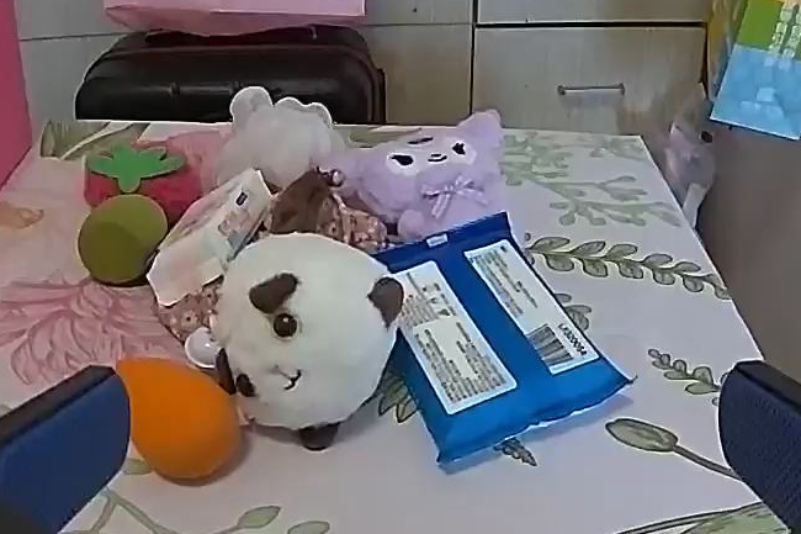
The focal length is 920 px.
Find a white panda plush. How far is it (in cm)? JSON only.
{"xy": [303, 322], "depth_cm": 31.4}
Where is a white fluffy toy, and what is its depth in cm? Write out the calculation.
Location: (276, 125)
Edge pixels: (229, 133), (338, 162)
Size in the image = sqrt((338 - 229)^2 + (162 - 133)^2) = 113 px
True size: about 6.5 cm
Depth = focal length * true size / size in the image = 920 * 6.5 / 113 = 52.9 cm
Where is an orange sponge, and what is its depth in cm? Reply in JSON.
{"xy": [179, 416], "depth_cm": 31.0}
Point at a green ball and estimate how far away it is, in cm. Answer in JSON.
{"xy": [116, 238], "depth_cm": 42.3}
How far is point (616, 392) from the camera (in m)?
0.37
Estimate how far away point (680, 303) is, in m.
0.44
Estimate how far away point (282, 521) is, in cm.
30.9
